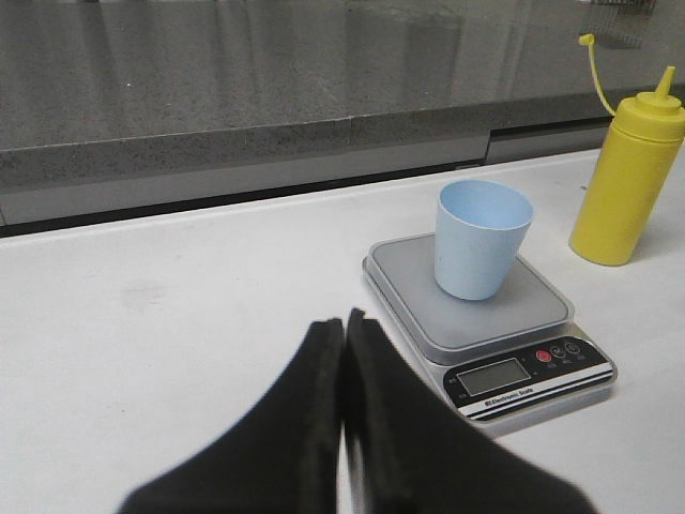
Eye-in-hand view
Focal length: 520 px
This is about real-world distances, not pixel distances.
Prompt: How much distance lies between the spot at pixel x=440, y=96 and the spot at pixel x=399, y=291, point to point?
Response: 13.0 inches

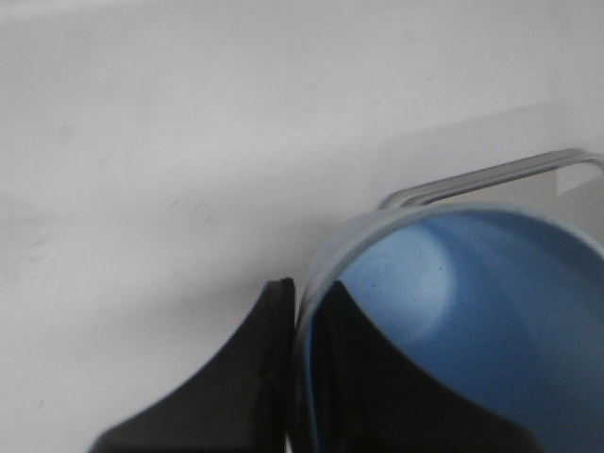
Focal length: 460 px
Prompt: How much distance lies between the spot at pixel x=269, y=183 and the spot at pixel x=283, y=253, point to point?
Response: 1.7 inches

